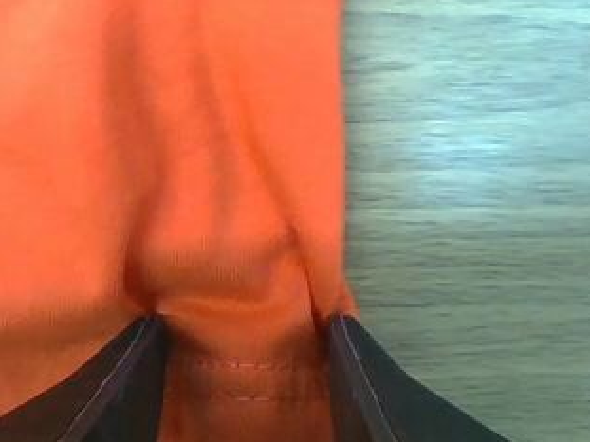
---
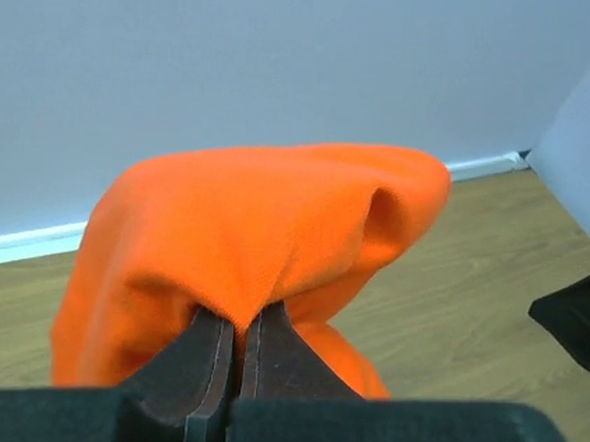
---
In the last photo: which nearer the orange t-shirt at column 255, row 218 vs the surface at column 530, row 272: orange t-shirt at column 255, row 218
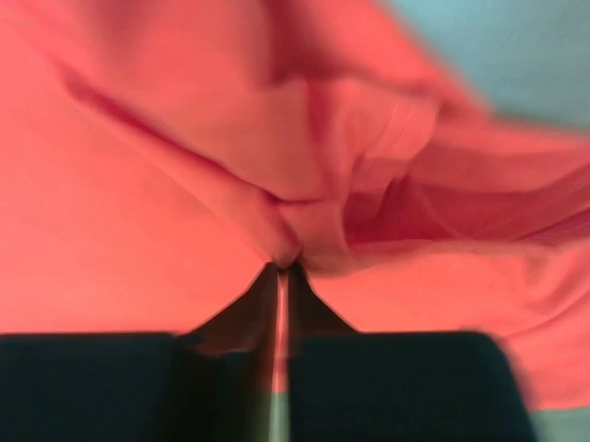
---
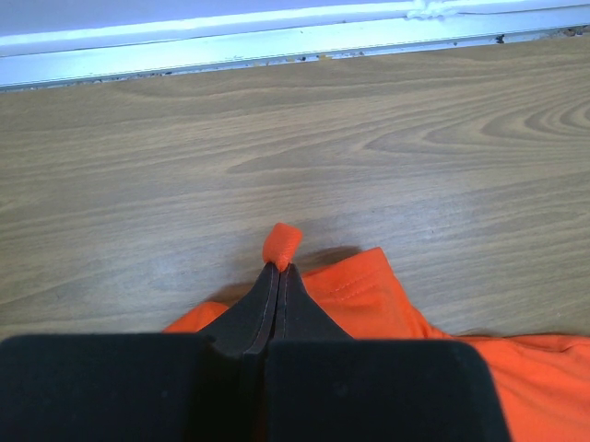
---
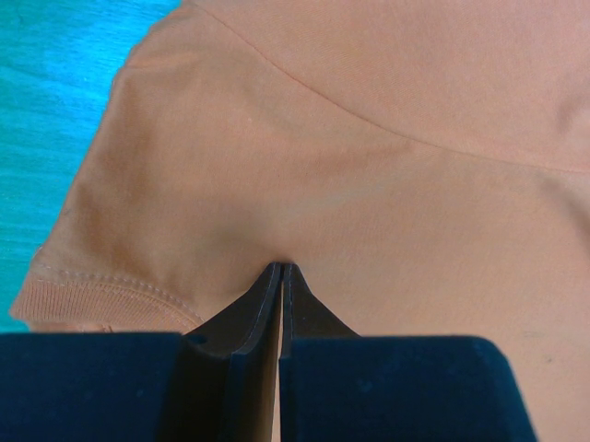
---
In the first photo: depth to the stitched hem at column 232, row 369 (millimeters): 154
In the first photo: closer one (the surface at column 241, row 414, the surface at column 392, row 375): surface at column 392, row 375
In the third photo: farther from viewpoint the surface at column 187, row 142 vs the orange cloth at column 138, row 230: orange cloth at column 138, row 230
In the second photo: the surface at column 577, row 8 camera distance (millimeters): 684
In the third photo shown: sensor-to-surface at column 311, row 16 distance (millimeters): 121
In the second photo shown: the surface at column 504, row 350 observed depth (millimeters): 639
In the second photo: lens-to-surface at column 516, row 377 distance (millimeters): 619
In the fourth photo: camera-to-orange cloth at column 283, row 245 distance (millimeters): 151
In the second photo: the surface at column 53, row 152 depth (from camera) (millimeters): 547
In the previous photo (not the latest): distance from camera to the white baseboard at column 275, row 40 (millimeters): 266
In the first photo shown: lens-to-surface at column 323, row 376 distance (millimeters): 155
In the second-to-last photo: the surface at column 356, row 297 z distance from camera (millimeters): 241
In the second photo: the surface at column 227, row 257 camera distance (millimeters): 119
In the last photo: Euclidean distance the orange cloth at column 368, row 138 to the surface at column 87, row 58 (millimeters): 99
